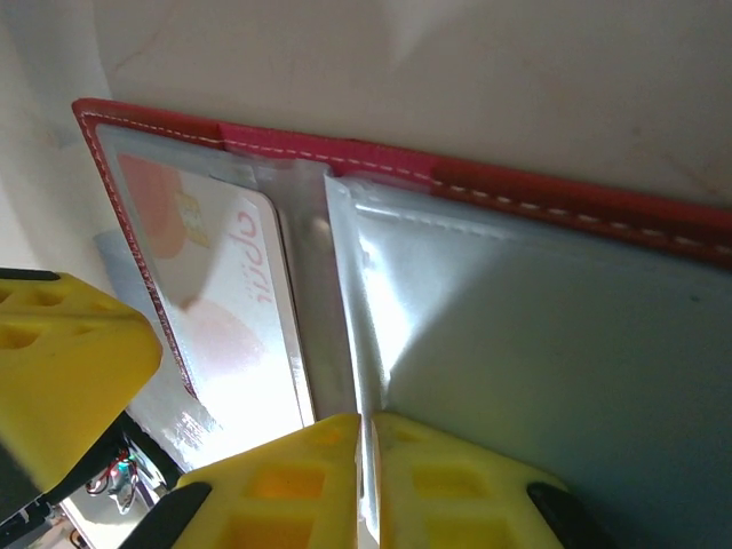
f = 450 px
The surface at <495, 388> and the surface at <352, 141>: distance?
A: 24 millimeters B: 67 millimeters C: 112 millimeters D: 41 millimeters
D
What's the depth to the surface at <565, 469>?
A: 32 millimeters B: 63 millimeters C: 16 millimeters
B
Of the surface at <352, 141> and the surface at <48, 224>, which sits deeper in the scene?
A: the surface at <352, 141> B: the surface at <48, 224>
B
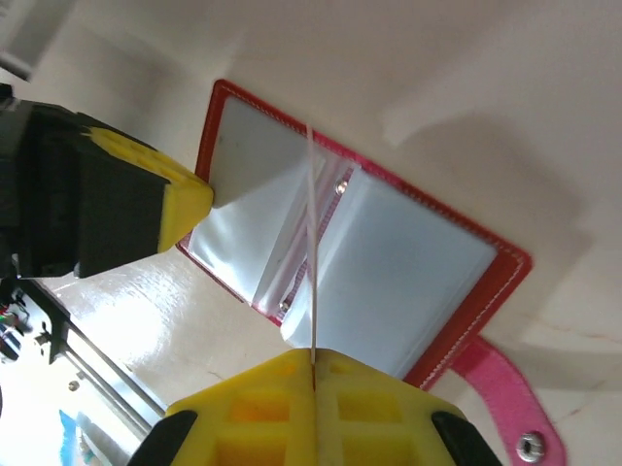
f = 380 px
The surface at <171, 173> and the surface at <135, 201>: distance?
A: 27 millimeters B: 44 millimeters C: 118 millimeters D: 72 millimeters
A
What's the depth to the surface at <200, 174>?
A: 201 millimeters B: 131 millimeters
A
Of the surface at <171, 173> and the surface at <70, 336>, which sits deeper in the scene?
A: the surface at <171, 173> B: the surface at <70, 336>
B
